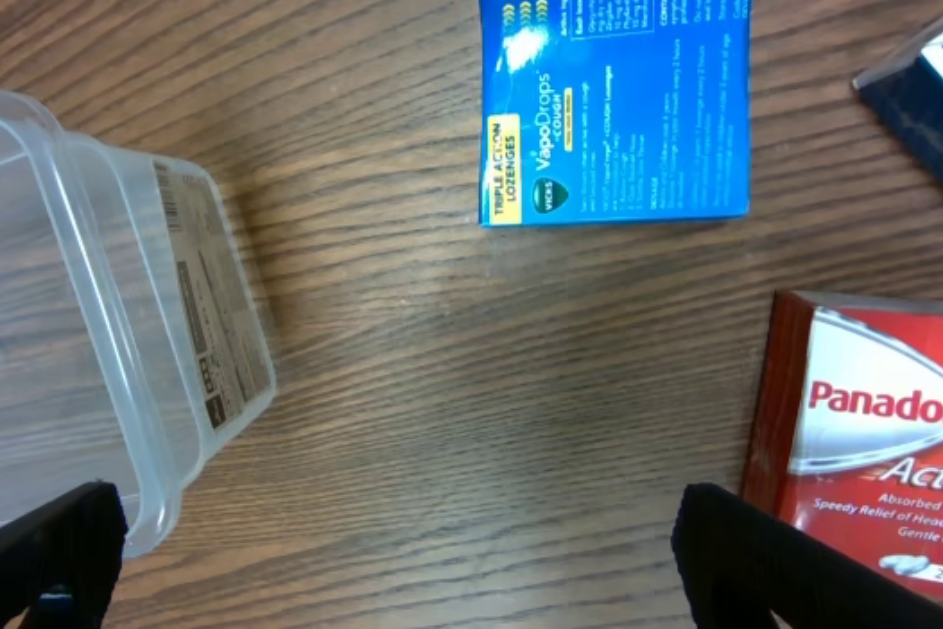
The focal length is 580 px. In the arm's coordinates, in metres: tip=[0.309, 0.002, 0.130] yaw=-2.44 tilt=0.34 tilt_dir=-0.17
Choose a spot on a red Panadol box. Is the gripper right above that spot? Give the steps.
Red Panadol box: pixel (856, 475)
Where the gripper would land: (471, 332)
Gap right in the picture ≈ 0.122 m
Gap up in the picture ≈ -0.031 m
Picture right, in the arm's axes = (cos(yaw), sin(yaw)) = (cos(-2.44), sin(-2.44)) = (-0.764, -0.645)
Picture up, in the arm's axes = (-sin(yaw), cos(yaw)) = (0.645, -0.764)
Move = gap right × picture right + gap up × picture up = 0.122 × (-0.764, -0.645) + (-0.031) × (0.645, -0.764) = (-0.113, -0.055) m
New position = tip + move = (0.309, 0.002) + (-0.113, -0.055) = (0.196, -0.053) m
Length of the move = √((-0.113)² + (-0.055)²) = 0.126 m
Lined up (within 0.02 m)? 0.126 ≥ 0.02, so no
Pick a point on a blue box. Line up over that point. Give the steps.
Blue box: pixel (617, 126)
Where the gripper would land: (471, 332)
Gap right in the picture ≈ 0.046 m
Gap up in the picture ≈ 0.074 m
Picture right, in the arm's axes = (cos(yaw), sin(yaw)) = (cos(-2.44), sin(-2.44)) = (-0.764, -0.645)
Picture up, in the arm's axes = (-sin(yaw), cos(yaw)) = (0.645, -0.764)
Move = gap right × picture right + gap up × picture up = 0.046 × (-0.764, -0.645) + 0.074 × (0.645, -0.764) = (0.013, -0.086) m
New position = tip + move = (0.309, 0.002) + (0.013, -0.086) = (0.322, -0.084) m
Length of the move = √(0.013² + (-0.086)²) = 0.087 m
Lined up already (within 0.02 m)? 0.087 ≥ 0.02, so no
